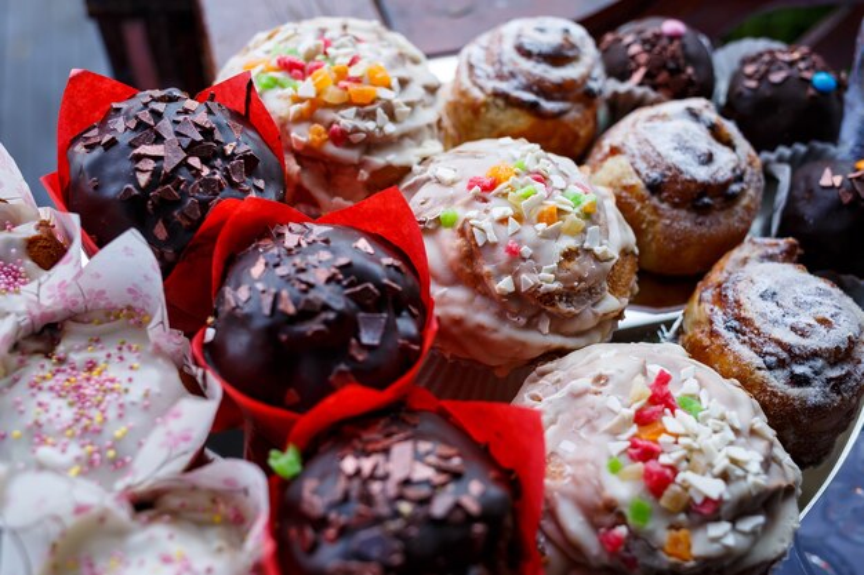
Am I right that the dark chocolate ball cake located at (x=315, y=315) is wider than 1 inch? Write 1 for yes and 0 for no.
1
Any idea how wide the red paper cupcake wrapper located at (x=97, y=104) is? (Unit: inches) A rough figure will do.
3 inches
To grasp the cupcake paper cup located at (x=244, y=235), what opening width is needed? (Unit: inches) A rough figure will do.
3 inches
Width of the cinnamon roll located at (x=521, y=251) please. (Unit: inches) A rough figure will do.
3 inches
Estimate how far from the lens the dark chocolate ball cake located at (x=315, y=315) is. (Unit: inches) A rough figure will do.
15 inches
How far does the cinnamon roll located at (x=521, y=251) lie from the point of view of this shot? (Unit: inches) A rough figure will do.
17 inches
From this vantage point, how far off is the red paper cupcake wrapper located at (x=97, y=104)? (Unit: inches) A rough figure will do.
18 inches
